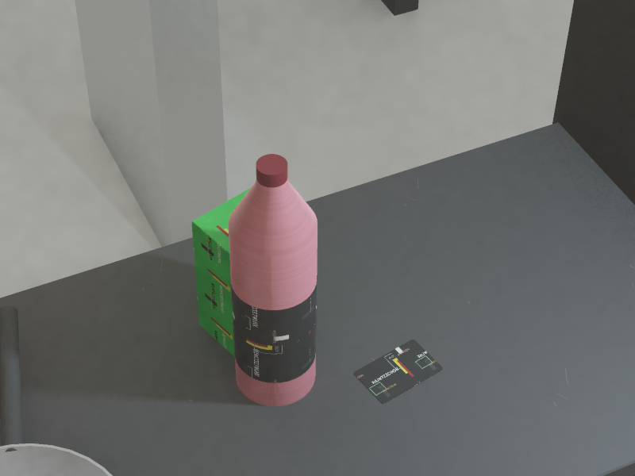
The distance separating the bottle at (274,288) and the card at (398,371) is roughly 0.23 m.
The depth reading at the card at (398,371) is 1.48 m.
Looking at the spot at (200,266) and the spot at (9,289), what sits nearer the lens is the spot at (200,266).
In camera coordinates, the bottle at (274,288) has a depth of 1.32 m.
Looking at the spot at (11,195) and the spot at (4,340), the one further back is the spot at (11,195).
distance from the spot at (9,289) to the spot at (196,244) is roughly 1.52 m
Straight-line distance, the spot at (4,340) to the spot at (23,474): 0.15 m.
